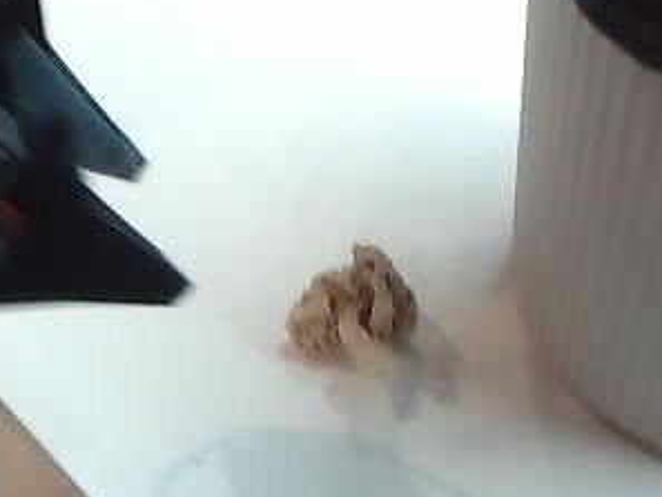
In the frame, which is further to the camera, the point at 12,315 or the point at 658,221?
the point at 12,315

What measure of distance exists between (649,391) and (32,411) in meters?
0.261

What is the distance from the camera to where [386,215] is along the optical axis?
1.733ft

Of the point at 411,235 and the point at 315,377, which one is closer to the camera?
the point at 315,377

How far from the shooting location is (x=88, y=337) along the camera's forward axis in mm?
478

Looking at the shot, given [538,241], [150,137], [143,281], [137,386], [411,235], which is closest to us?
[143,281]

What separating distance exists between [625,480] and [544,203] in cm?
11.8

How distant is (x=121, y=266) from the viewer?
0.303m

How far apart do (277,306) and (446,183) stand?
0.118 m

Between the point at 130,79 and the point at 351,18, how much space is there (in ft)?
0.473

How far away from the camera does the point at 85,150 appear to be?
0.366 m

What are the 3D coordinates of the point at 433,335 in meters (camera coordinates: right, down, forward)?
(0.047, 0.040, 0.476)

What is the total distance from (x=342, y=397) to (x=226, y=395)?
0.052 m

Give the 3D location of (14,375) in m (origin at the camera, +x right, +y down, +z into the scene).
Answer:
(-0.148, 0.060, 0.463)

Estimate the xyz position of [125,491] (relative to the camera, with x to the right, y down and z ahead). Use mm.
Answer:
(-87, 103, 422)

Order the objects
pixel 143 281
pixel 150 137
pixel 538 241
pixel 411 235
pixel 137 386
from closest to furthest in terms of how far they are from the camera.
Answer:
1. pixel 143 281
2. pixel 538 241
3. pixel 137 386
4. pixel 411 235
5. pixel 150 137

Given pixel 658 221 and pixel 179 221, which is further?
pixel 179 221

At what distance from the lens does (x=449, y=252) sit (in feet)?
1.675

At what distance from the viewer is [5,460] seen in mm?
1292

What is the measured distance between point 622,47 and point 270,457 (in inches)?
8.89

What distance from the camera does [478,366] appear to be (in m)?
0.464

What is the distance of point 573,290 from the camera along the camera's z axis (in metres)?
0.405

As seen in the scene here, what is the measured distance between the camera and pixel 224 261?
0.509m
